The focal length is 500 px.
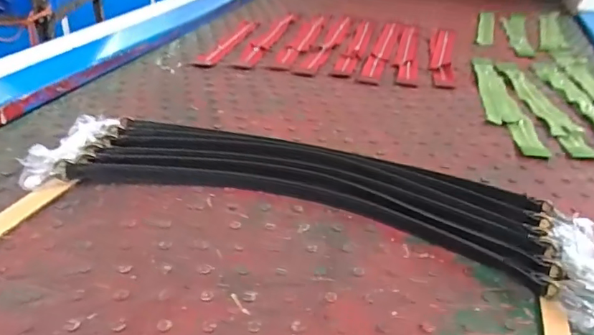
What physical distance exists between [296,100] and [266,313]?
0.410 metres

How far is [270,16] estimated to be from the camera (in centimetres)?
112.6

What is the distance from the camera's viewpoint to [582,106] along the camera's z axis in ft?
2.416

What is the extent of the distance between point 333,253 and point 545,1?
1196 mm

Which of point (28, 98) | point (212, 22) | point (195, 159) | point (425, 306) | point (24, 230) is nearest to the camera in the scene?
point (425, 306)

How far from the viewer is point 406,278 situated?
0.405 metres

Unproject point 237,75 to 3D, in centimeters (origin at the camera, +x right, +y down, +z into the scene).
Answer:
(-9.5, -14.5, 78.9)

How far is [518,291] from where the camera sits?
1.314ft

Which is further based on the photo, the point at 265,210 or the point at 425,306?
the point at 265,210

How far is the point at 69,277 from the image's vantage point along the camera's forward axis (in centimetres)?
38.6

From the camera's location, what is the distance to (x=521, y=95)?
77.9 cm

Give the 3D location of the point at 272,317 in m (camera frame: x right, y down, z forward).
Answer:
(-0.017, 0.108, 0.360)

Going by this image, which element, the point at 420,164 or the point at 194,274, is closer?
the point at 194,274

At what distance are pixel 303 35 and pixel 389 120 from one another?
0.386m

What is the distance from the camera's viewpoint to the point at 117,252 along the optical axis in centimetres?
41.3

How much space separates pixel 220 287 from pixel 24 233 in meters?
0.186

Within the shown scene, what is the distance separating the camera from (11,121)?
23.97 inches

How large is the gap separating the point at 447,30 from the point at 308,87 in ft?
1.585

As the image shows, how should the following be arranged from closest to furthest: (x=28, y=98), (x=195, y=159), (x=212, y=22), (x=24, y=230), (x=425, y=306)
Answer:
(x=425, y=306) < (x=24, y=230) < (x=195, y=159) < (x=28, y=98) < (x=212, y=22)

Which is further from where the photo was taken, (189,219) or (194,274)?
(189,219)

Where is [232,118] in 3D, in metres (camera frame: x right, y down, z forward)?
(-0.085, -0.065, 0.654)

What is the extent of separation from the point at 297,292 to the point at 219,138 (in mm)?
254

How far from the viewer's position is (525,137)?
2.084ft
